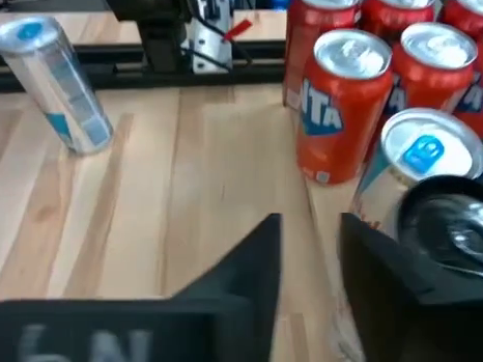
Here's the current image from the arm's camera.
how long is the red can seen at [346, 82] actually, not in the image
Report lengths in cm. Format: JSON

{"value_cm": 12.6}

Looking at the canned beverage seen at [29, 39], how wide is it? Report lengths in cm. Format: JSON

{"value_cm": 5.2}

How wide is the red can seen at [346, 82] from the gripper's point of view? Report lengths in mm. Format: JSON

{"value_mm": 60}

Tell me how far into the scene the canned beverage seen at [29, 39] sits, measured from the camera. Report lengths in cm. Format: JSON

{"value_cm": 27.7}

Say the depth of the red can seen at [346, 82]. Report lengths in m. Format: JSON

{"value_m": 0.222}

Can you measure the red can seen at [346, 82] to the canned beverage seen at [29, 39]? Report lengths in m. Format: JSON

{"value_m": 0.264}

